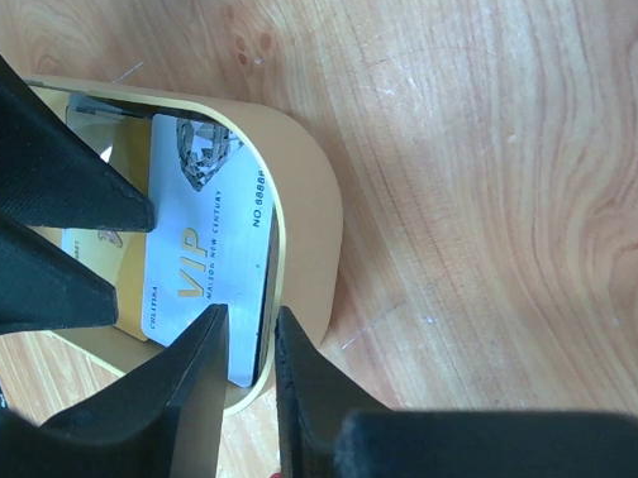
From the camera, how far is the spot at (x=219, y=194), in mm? It's 174 mm away.
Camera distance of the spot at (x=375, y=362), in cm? Depth: 18.9 cm.
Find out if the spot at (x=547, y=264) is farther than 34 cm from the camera no
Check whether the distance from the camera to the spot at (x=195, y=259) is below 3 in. no
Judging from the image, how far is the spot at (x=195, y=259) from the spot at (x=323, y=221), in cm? Roughly 4.9 cm.
